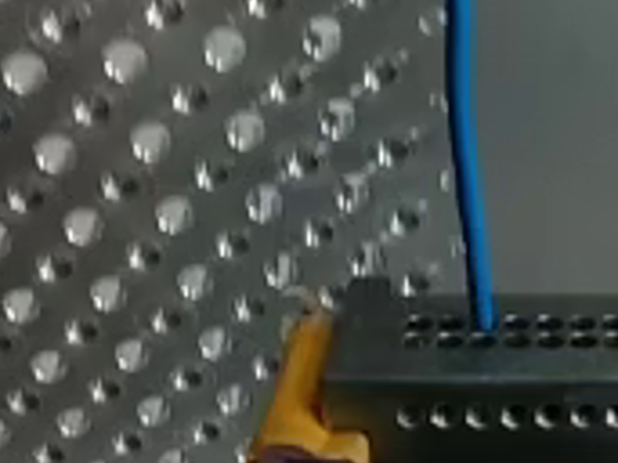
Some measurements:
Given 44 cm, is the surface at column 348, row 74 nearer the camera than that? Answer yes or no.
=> Yes
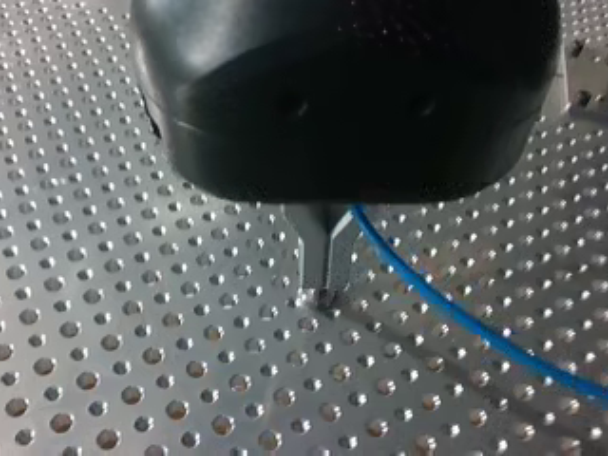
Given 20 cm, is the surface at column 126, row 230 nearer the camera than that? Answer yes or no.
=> No
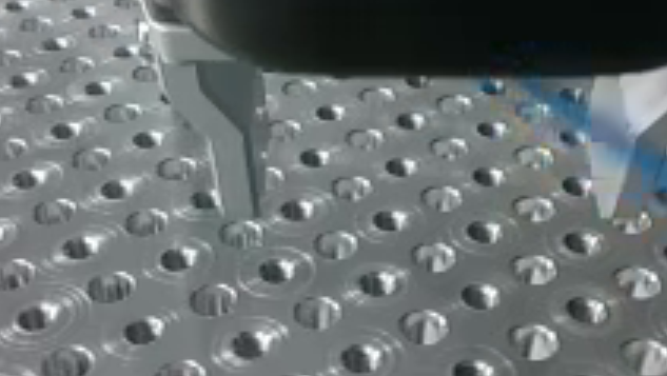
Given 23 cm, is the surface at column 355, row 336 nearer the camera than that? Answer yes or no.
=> Yes
